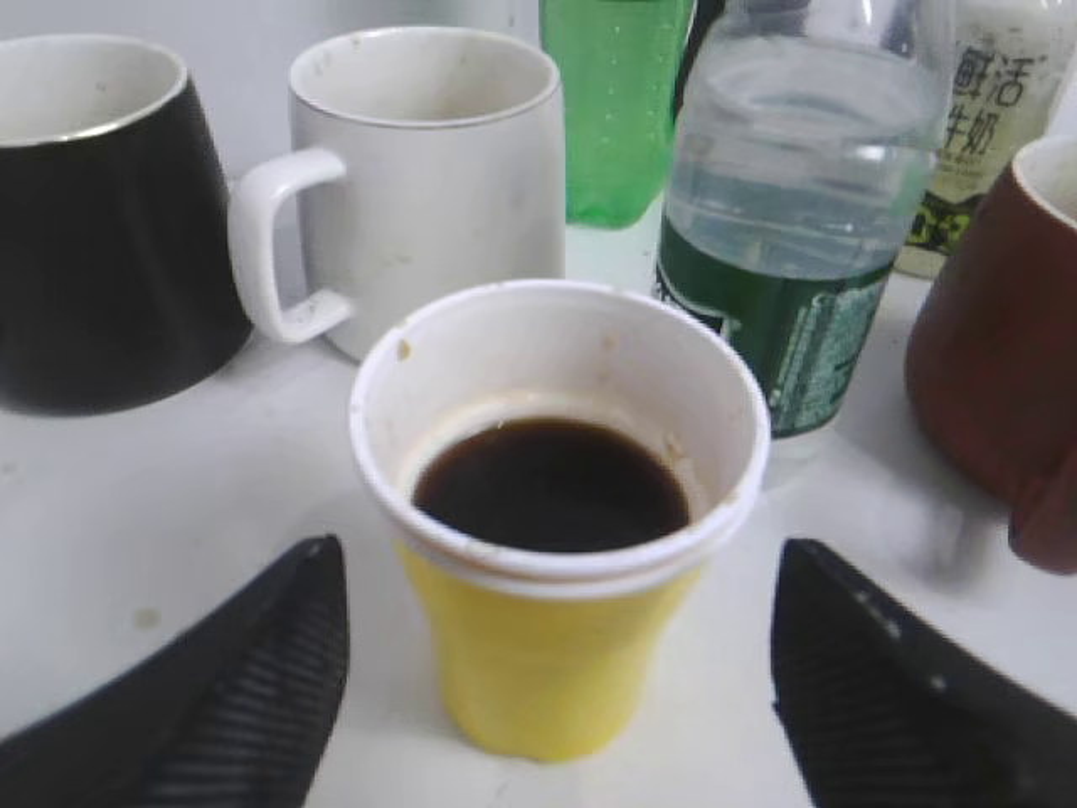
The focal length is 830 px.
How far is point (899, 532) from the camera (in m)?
0.229
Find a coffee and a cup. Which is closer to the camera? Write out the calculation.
Coffee: at (547, 485), depth ≈ 16.2 cm
Cup: at (539, 659), depth ≈ 14.1 cm
Depths: 14.1 < 16.2
Closer: cup
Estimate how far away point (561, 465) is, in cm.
16.7
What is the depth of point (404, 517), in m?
0.122
